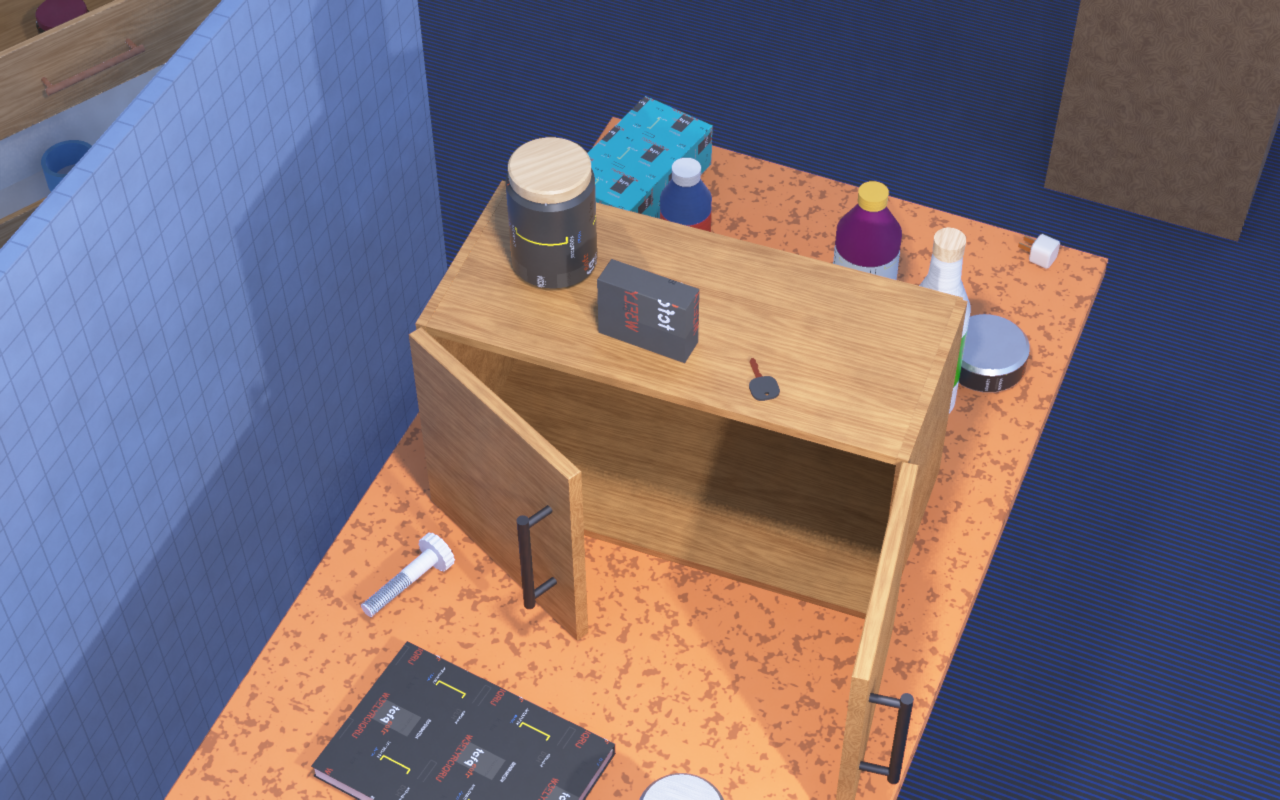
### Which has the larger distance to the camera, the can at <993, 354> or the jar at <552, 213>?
the can

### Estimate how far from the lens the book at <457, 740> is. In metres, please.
approx. 1.83 m

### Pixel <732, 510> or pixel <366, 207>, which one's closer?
pixel <732, 510>

